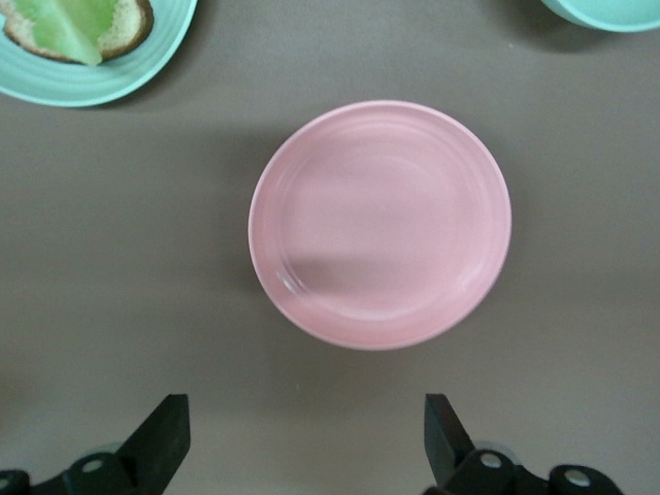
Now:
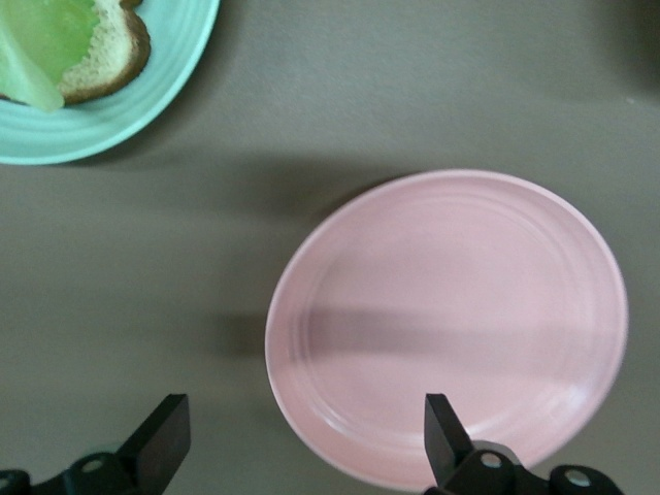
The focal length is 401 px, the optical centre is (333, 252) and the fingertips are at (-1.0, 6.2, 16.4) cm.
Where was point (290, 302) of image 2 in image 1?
[264, 214]
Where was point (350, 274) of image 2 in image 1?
[308, 190]
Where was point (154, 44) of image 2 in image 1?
[156, 15]
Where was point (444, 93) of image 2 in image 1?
[371, 44]
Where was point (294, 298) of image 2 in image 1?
[267, 211]
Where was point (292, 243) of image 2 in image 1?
[264, 168]
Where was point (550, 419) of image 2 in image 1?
[465, 292]
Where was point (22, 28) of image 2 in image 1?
[70, 6]
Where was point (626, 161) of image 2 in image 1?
[509, 92]
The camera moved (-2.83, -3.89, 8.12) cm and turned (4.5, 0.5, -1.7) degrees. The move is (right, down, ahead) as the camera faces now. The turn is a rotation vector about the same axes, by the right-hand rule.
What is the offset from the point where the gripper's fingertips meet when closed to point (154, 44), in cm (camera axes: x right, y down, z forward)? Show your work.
Match in image 1: (156, 15)
Lens distortion: small
With the camera's turn undone = (156, 15) rotated by (-4.5, -0.5, 1.7) degrees = (166, 50)
Parallax in x = 166 - 154 = 12 px
Pixels from centre = 166 - 333 = -167 px
Depth = (focal length * move right - pixels from centre * move ahead) / parallax = (401 * (-2.83) - (-167) * 8.12) / 12 = (-1134.83 - (-1356.04)) / 12 = 221.21 / 12 = 18.4 cm
Right of the camera = (x - centre x) * depth / focal length = (154 - 333) * 18.4 / 401 = -8.2 cm
Down from the camera = (y - centre y) * depth / focal length = (44 - 252) * 18.4 / 401 = -9.5 cm
From the fingertips = (right, down, depth) - fingertips = (-8.2, -9.5, 18.4) - (-1.0, 6.2, 16.4) = (-7.2, -15.7, 2.0) cm
Between the fingers? no
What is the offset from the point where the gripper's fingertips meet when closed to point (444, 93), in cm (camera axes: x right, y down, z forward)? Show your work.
Match in image 1: (371, 44)
Lens distortion: small
With the camera's turn undone = (371, 44) rotated by (-4.5, -0.5, 1.7) degrees = (372, 84)
Parallax in x = 372 - 444 = -72 px
Pixels from centre = 372 - 333 = 39 px
Depth = (focal length * move right - pixels from centre * move ahead) / parallax = (401 * (-2.83) - 39 * 8.12) / (-72) = (-1134.83 - 316.68) / (-72) = -1451.51 / (-72) = 20.2 cm
Right of the camera = (x - centre x) * depth / focal length = (444 - 333) * 20.2 / 401 = 5.6 cm
Down from the camera = (y - centre y) * depth / focal length = (93 - 252) * 20.2 / 401 = -8.0 cm
From the fingertips = (right, down, depth) - fingertips = (5.6, -8.0, 20.2) - (-1.0, 6.2, 16.4) = (6.6, -14.2, 3.8) cm
Between the fingers? no
